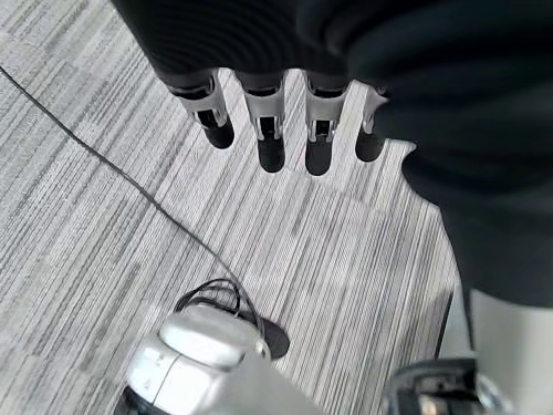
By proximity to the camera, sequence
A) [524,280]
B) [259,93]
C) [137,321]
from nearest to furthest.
[524,280] < [259,93] < [137,321]

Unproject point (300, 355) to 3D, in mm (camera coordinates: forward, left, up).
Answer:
(573, -41, -249)

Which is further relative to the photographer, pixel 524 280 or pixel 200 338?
pixel 200 338

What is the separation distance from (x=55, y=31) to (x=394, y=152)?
2.058 ft

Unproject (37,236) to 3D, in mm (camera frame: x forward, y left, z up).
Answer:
(542, 353, -43)

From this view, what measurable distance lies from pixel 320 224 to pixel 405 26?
58.4cm

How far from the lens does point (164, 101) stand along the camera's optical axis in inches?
24.10

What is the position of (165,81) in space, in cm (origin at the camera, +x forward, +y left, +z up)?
(10.6, 3.3, 3.7)

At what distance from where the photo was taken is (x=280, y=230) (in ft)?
1.995

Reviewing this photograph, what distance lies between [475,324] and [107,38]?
70.0 cm

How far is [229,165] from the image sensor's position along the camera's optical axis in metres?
0.614

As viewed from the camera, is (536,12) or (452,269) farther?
(452,269)

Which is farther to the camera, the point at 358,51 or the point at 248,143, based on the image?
the point at 248,143

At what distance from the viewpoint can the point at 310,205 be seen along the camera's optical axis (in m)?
0.627

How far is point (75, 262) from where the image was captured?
1.788 feet

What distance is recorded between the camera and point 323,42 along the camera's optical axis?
56 mm

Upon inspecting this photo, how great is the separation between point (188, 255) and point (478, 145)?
0.559 m

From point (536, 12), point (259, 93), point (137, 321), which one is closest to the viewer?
point (536, 12)

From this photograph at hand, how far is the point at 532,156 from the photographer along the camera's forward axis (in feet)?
0.155

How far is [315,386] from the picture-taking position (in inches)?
22.34

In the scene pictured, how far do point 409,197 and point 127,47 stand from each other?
1.901 feet

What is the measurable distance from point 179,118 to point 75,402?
0.456 metres

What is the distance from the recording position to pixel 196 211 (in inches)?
23.23
